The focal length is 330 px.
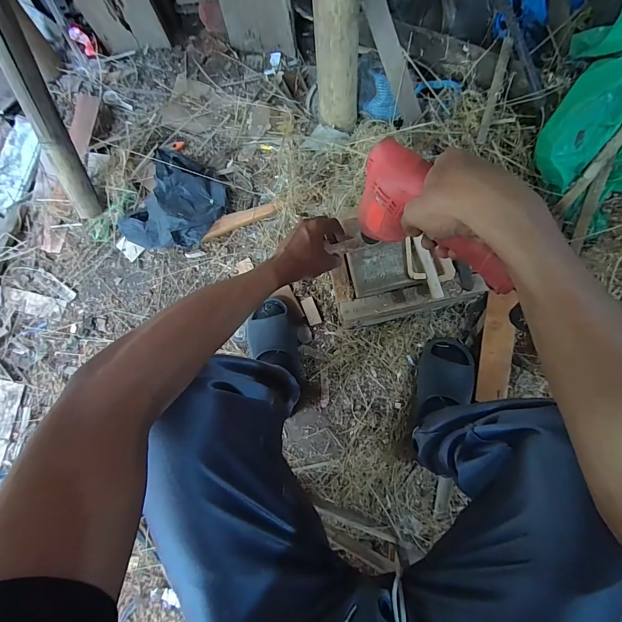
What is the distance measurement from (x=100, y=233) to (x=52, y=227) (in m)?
0.124

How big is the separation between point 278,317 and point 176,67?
2.368 feet

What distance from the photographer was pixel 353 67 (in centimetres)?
63.6

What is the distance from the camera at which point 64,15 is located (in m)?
0.878

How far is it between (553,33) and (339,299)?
669 mm

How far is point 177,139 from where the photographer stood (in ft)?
2.680

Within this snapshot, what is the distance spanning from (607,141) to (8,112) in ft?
4.593

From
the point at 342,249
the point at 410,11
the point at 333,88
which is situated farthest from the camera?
the point at 410,11

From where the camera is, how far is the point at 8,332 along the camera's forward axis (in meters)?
0.789

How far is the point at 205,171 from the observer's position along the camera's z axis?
776mm

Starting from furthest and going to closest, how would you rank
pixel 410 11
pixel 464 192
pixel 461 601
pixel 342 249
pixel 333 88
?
1. pixel 410 11
2. pixel 333 88
3. pixel 342 249
4. pixel 461 601
5. pixel 464 192

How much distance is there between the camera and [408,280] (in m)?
0.510

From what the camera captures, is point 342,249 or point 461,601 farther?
point 342,249

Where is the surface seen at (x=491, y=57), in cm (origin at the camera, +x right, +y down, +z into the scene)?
(35.5, -50.0, 64.4)

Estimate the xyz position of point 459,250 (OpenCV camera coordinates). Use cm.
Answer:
(12.7, -5.2, 28.0)

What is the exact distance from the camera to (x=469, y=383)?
65.7 centimetres

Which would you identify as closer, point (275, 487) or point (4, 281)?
point (275, 487)

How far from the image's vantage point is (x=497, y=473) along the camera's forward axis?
1.039ft

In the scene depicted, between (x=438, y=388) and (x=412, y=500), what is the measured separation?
0.246 meters

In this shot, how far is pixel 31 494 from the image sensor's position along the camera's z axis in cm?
15.8

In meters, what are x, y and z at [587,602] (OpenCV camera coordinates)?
(0.198, 0.209, 0.234)

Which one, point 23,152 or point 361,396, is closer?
point 361,396

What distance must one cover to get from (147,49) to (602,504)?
121.2 cm
